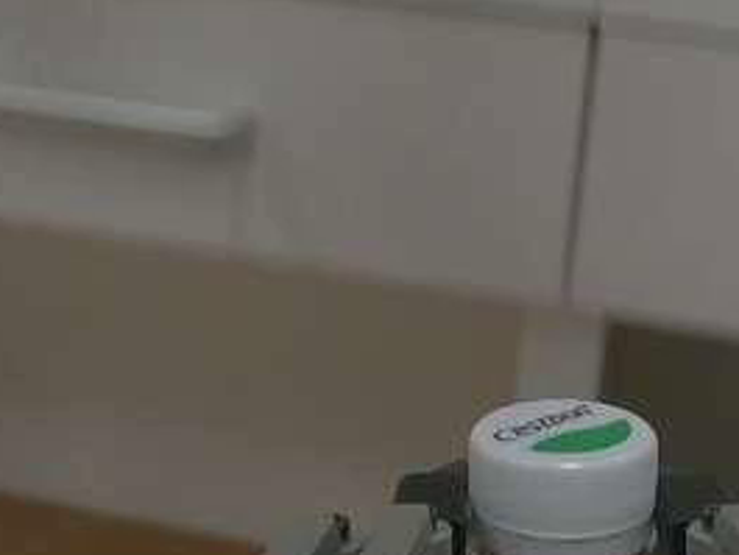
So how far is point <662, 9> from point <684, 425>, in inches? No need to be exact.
26 in
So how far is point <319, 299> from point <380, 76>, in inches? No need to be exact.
24 in
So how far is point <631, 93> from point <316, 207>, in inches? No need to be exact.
6 in
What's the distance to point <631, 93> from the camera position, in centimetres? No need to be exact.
41 cm
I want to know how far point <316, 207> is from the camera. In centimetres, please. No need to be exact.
47 cm
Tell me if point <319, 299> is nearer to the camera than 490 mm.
nope
